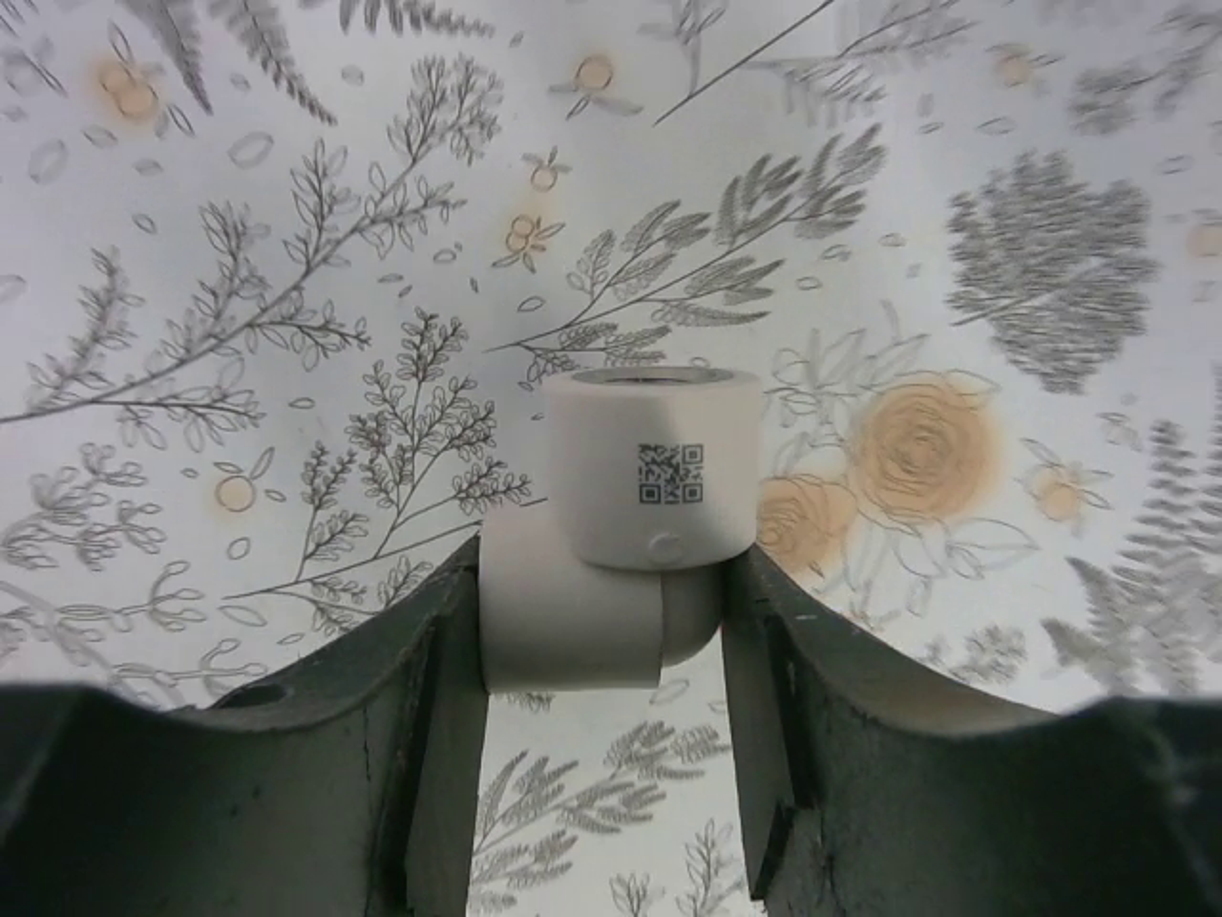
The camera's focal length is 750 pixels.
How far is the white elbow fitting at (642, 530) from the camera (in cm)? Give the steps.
Real size ≈ 4.6 cm
Edge pixels: (484, 530), (755, 530)
Apparent size = 755 - 484 = 271 px
Distance from the camera = focal length · real size / apparent size = 750 · 4.6 / 271 = 12.7 cm
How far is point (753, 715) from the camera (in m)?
0.106
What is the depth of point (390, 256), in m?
0.181
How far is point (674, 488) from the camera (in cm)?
11.6
